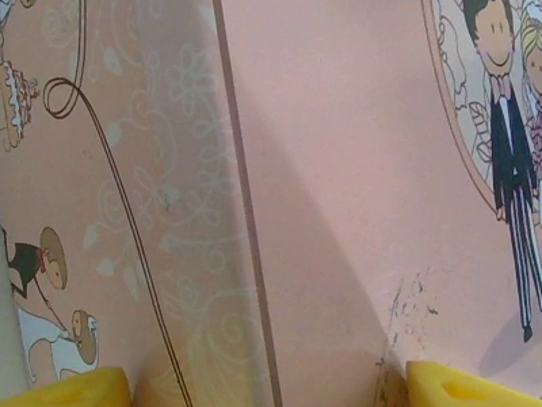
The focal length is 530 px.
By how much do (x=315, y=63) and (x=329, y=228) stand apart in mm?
26

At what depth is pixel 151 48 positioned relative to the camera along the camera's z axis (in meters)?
0.08

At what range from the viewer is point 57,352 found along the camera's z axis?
4.42 inches

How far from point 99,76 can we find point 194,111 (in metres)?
0.02

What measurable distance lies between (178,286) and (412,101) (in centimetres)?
5.8

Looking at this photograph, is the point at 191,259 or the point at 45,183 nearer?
the point at 191,259

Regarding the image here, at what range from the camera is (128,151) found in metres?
0.08

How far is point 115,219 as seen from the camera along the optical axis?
89 mm

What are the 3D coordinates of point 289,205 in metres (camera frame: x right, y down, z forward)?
(0.003, 0.000, 0.078)

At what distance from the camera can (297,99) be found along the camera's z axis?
0.08 metres

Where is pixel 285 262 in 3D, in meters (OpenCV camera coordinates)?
(0.002, 0.008, 0.077)

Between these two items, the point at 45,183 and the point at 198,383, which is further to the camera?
the point at 45,183

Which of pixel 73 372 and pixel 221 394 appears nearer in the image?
pixel 221 394

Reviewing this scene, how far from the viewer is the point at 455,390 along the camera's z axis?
0.08 metres

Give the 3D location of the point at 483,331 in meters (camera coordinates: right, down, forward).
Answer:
(0.046, 0.028, 0.117)

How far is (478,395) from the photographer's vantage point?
78 mm

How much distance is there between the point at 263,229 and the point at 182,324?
2.0cm

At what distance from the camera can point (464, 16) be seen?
123 millimetres

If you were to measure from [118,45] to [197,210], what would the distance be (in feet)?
0.10

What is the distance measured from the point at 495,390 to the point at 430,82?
60 millimetres

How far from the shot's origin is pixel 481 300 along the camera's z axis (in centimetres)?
11.8
